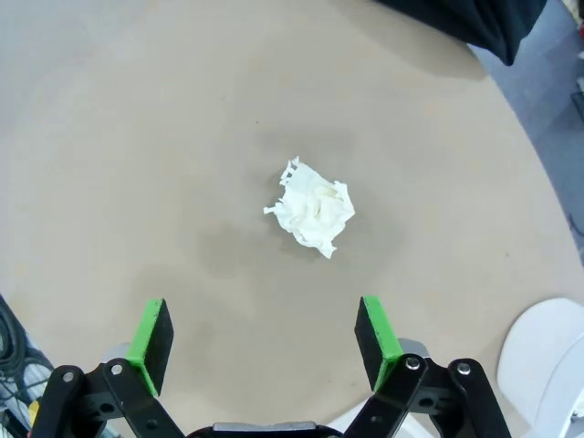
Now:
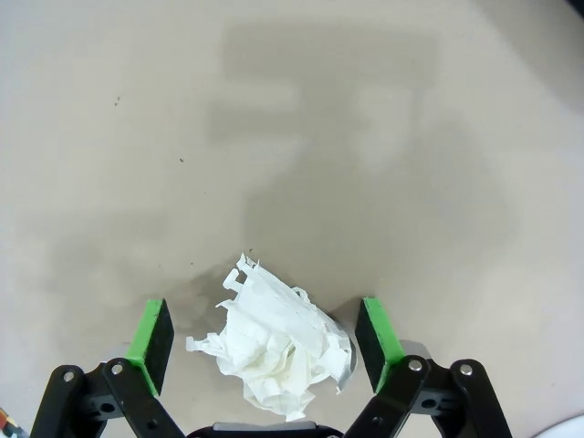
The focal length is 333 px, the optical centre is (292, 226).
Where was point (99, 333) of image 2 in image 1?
[198, 235]
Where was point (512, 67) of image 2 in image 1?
[398, 64]
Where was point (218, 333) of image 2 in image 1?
[277, 214]
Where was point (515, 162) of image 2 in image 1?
[410, 105]
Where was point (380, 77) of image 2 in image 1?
[339, 78]
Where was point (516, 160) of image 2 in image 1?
[410, 103]
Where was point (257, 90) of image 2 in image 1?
[289, 89]
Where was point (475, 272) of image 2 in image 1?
[406, 161]
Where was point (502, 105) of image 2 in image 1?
[396, 81]
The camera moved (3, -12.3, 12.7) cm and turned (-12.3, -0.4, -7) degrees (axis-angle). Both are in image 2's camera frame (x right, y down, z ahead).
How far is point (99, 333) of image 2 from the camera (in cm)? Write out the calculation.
In image 1: (198, 235)
Lens distortion: too large to triangulate
Depth by eye ≈ 15.7 cm
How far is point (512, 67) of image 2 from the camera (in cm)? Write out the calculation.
In image 1: (398, 64)
Lens distortion: too large to triangulate
Depth by eye ≈ 10.1 cm
